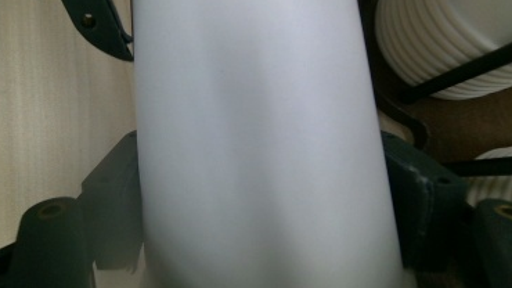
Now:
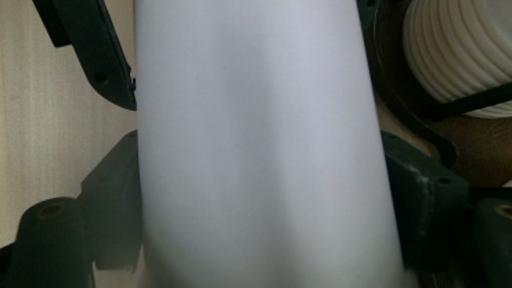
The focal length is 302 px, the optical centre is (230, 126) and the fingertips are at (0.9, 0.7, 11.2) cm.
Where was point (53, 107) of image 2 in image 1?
[40, 100]
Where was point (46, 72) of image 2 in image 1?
[32, 67]
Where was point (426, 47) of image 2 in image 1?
[396, 33]
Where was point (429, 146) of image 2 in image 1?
[403, 128]
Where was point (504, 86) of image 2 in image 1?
[464, 66]
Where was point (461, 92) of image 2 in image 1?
[428, 74]
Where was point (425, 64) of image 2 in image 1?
[395, 49]
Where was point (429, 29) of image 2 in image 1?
[398, 16]
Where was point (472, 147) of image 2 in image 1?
[442, 127]
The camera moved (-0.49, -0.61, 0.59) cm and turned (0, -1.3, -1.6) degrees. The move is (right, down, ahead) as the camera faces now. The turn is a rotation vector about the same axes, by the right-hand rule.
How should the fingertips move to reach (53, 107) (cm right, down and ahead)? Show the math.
In image 1: (40, 100)
Lens distortion: small
Without the rotation = (40, 100) rotated by (0, 1.3, 1.6) degrees = (50, 95)
Shift in y = 95 − 107 = -12 px
Pixels from centre = 95 − 126 = -31 px
Depth = (focal length × move down − pixels from centre × move ahead) ÷ shift = (302 × (-0.61) − (-31) × 0.59) ÷ (-12) = (-184.22 − (-18.29)) ÷ (-12) = -165.93 ÷ (-12) = 13.8 cm
Right of the camera = (x − centre x) × depth ÷ focal length = (53 − 230) × 13.8 ÷ 302 = -8.1 cm
Down from the camera = (y − centre y) × depth ÷ focal length = (107 − 126) × 13.8 ÷ 302 = -0.9 cm
From the fingertips = (right, down, depth) − fingertips = (-8.1, -0.9, 13.8) − (0.9, 0.7, 11.2) = (-9.0, -1.6, 2.6) cm
If I closed now, would that point be between the fingertips? no
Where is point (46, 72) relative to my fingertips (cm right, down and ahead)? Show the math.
In image 1: (32, 67)
Lens distortion: small
Without the rotation = (32, 67) rotated by (0, 1.3, 1.6) degrees = (43, 63)
Shift in y = 63 − 72 = -9 px, too small to triangulate
Depth by eye ≈ 15.0 cm
Right of the camera = (x − centre x) × depth ÷ focal length = (46 − 230) × 15.0 ÷ 302 = -9.1 cm
Down from the camera = (y − centre y) × depth ÷ focal length = (72 − 126) × 15.0 ÷ 302 = -2.7 cm
From the fingertips = (right, down, depth) − fingertips = (-9.1, -2.7, 15.0) − (0.9, 0.7, 11.2) = (-10.0, -3.4, 3.8) cm
If I closed now, would that point be between the fingertips? no
